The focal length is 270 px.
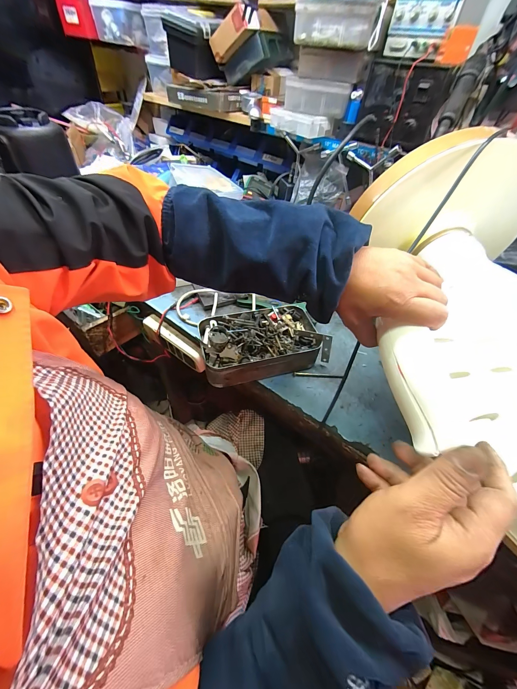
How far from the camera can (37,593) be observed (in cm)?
13.0

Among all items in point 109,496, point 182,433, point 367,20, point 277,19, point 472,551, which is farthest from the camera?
point 277,19

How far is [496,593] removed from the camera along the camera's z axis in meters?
0.519

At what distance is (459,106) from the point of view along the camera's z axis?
479mm

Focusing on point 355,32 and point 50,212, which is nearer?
point 50,212

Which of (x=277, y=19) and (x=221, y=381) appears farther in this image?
(x=277, y=19)

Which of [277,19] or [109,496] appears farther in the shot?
[277,19]

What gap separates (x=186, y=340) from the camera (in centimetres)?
56.6

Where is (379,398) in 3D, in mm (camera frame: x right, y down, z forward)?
(214, 95, 471)

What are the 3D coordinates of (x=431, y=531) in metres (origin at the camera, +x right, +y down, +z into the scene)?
(0.113, 0.122, 0.173)

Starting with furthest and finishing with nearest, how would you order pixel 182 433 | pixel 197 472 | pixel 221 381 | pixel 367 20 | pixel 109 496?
pixel 367 20 → pixel 221 381 → pixel 182 433 → pixel 197 472 → pixel 109 496

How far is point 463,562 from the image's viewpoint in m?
0.169

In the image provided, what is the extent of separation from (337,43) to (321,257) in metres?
0.614

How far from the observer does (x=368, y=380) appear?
0.494 m

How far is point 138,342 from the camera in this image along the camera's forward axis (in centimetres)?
116.6

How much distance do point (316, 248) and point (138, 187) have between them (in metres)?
0.202

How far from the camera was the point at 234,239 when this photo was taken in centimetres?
28.6

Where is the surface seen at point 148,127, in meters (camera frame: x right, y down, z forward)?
(-0.519, -1.023, 1.253)

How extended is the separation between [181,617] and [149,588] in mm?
38

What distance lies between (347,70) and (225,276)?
0.643 metres

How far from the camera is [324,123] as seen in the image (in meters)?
0.660

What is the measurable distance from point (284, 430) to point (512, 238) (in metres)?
0.584

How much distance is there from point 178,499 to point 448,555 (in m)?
0.231
